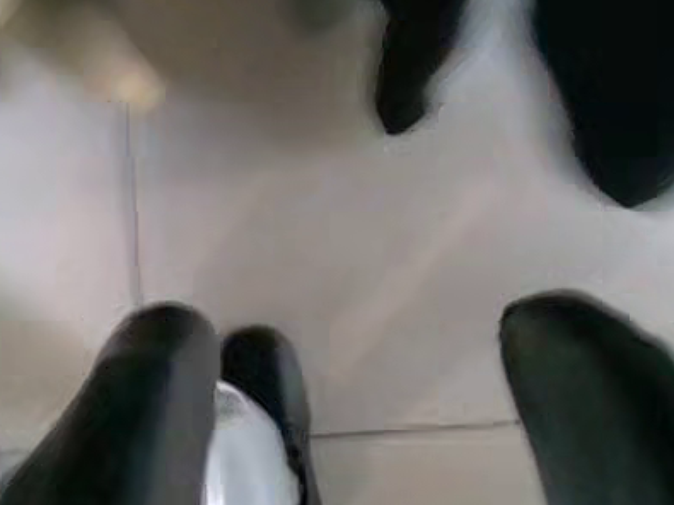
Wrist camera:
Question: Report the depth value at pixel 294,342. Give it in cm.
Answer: 58.1 cm.

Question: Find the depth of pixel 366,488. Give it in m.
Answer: 0.583 m.

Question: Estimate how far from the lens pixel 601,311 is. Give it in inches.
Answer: 3.6 in.

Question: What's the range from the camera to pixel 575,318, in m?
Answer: 0.090 m.

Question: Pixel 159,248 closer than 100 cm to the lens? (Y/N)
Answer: Y.

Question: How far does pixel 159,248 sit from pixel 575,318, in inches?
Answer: 20.4 in.

